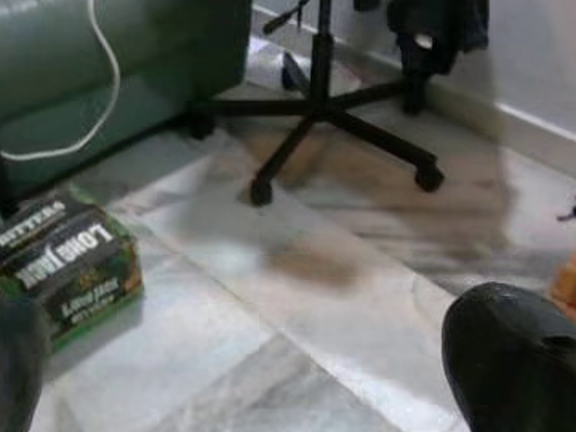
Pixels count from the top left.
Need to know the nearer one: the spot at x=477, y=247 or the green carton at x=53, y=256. The green carton at x=53, y=256.
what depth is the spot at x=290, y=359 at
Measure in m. Its depth is about 1.020 meters.
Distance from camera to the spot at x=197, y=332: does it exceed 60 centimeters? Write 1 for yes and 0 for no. 1
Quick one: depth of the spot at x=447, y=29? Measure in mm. Estimated at 1037 millimeters.
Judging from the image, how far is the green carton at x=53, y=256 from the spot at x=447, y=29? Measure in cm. It's about 68.8 centimeters.
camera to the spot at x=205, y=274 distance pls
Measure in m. I'd say 1.159 meters.
